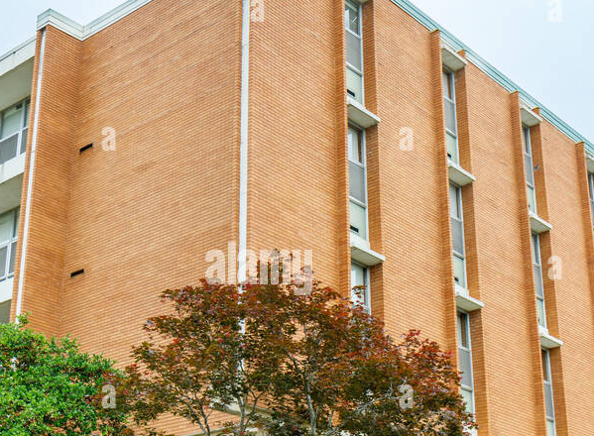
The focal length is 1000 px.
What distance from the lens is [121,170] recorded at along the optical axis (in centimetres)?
2405

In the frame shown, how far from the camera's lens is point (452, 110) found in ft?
93.5

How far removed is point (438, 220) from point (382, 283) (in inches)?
131

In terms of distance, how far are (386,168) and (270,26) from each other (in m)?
4.35

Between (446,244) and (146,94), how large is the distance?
323 inches

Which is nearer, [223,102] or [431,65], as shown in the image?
[223,102]

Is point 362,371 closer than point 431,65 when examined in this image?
Yes

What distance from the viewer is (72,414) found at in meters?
18.4

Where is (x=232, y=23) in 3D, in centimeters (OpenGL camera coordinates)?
(-144, 430, -2266)

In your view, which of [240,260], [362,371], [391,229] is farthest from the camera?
[391,229]

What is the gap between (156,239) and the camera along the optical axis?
22.1m

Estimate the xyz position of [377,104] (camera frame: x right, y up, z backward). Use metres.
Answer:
(1.94, 2.73, -24.74)

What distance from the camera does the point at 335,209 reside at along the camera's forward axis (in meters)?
22.5

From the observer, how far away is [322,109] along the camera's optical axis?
76.6ft

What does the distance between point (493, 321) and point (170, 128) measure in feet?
31.7

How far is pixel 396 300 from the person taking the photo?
22.8 meters

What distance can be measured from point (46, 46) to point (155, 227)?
279 inches

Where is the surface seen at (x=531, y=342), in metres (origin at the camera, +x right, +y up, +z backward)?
(6.32, -3.37, -27.06)

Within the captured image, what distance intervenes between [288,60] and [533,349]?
10460 mm

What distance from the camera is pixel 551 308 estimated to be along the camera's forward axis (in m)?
28.7

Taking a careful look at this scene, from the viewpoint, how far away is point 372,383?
51.7 ft

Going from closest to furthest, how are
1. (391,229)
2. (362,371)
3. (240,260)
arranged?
(362,371), (240,260), (391,229)

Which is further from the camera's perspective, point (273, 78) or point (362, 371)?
point (273, 78)
